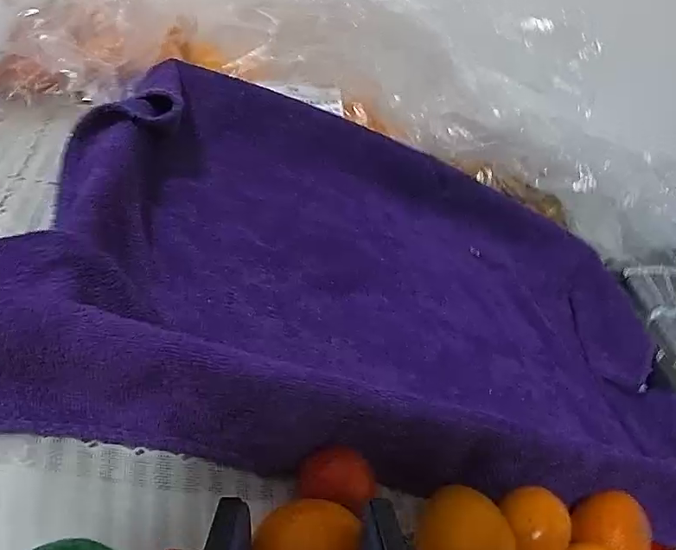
Let me know the depth of pixel (399, 54). Tell me briefly. 35.3 centimetres, roughly.
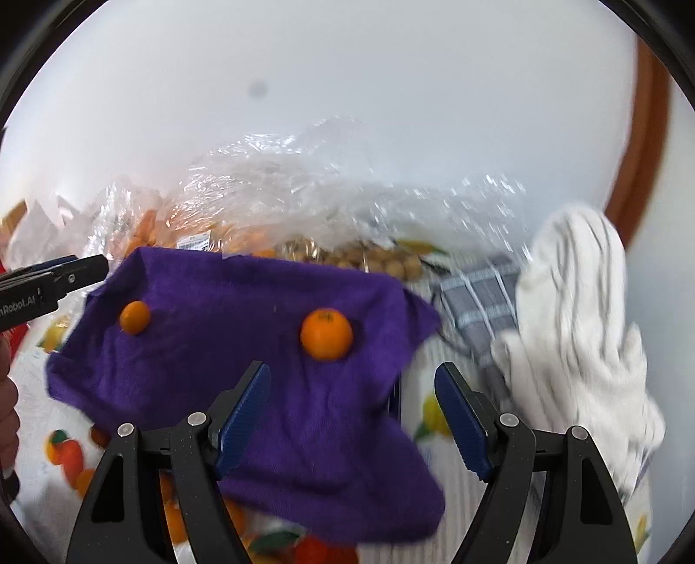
Let me know the depth of pixel (227, 96). Tell me briefly. 24.6 centimetres, roughly.
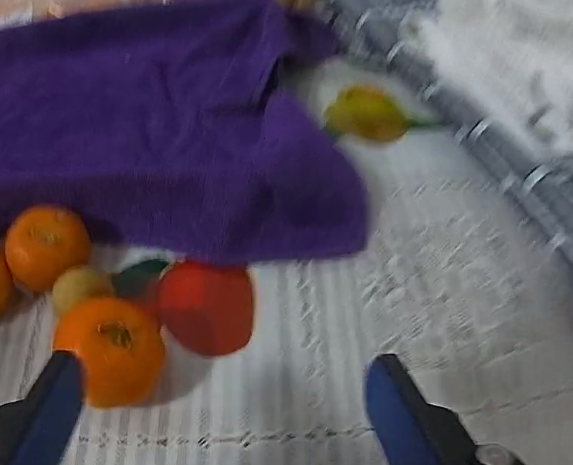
Let me know the depth of pixel (255, 237). Tell me briefly. 20.9 centimetres, roughly.
